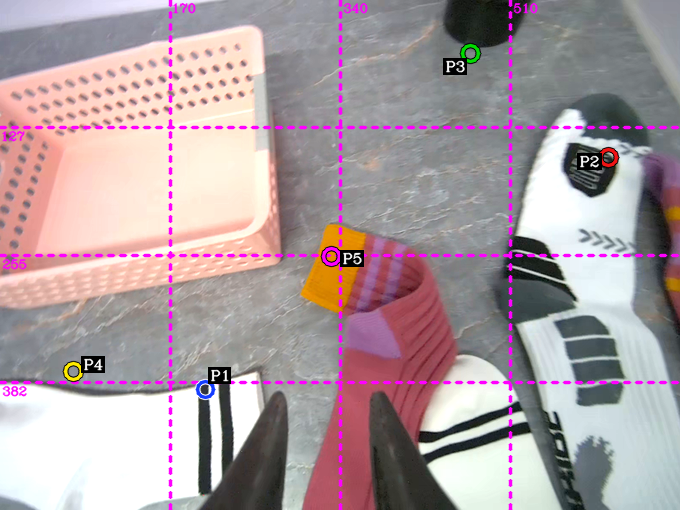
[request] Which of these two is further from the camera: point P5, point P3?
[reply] point P3
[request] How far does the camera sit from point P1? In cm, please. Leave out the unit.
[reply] 23.4
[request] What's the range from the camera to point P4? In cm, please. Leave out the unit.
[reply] 24.9
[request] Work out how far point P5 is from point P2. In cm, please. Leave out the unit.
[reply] 25.8
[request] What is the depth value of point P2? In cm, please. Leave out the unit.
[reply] 26.4
